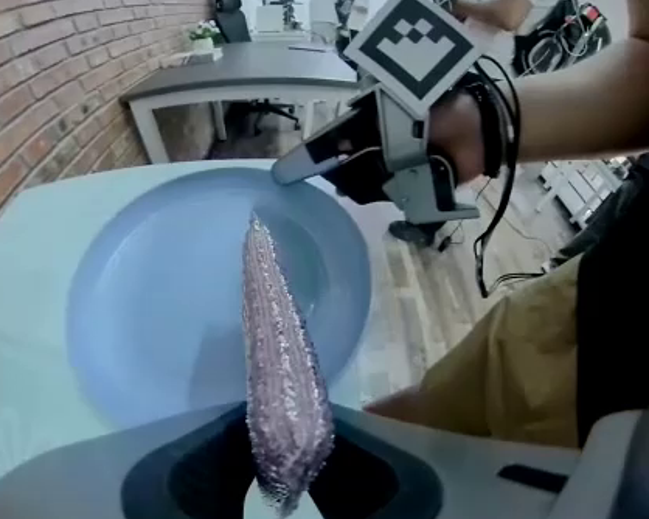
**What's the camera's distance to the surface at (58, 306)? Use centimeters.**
14.0 centimeters.

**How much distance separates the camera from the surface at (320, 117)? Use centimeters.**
230.5 centimeters.

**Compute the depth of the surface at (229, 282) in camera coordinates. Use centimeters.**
18.8 centimeters.

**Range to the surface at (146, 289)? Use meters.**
0.167 meters.

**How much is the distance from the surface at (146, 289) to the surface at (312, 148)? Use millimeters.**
188 millimeters.

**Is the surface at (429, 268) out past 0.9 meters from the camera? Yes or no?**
Yes.

